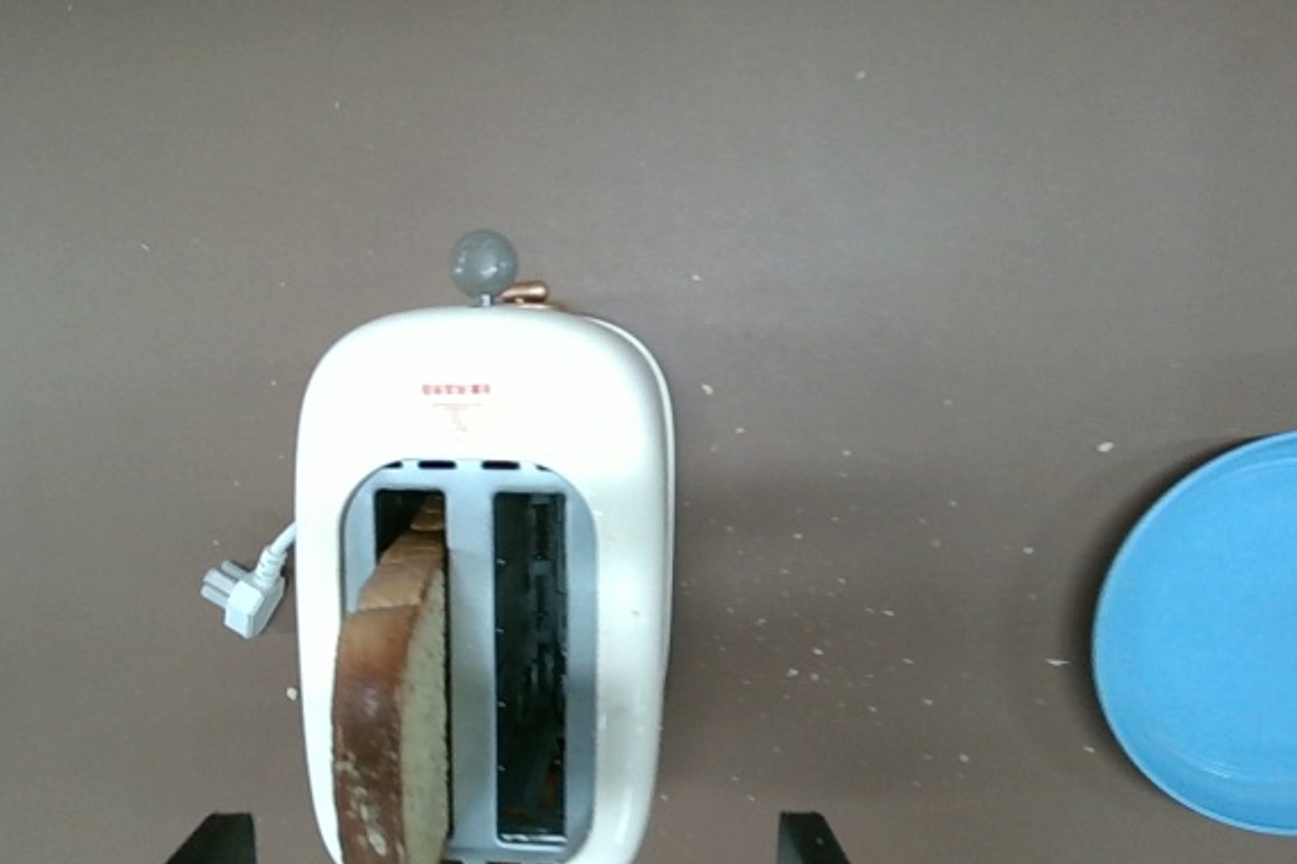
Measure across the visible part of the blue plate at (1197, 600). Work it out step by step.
Physical size ≈ 16.6 cm
Edge pixels: (1195, 473), (1195, 808)
Size in pixels = 808 − 473 = 335 px
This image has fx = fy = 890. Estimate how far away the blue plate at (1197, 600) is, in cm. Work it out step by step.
Distance from the camera = focal length × physical size / size in pixels = 890 × 16.6 / 335 = 44.1 cm
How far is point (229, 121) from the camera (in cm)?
44.3
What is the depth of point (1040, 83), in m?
0.406
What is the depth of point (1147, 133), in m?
0.405
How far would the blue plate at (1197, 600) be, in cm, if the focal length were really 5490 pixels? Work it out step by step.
Distance from the camera = focal length × physical size / size in pixels = 5490 × 16.6 / 335 = 272.0 cm
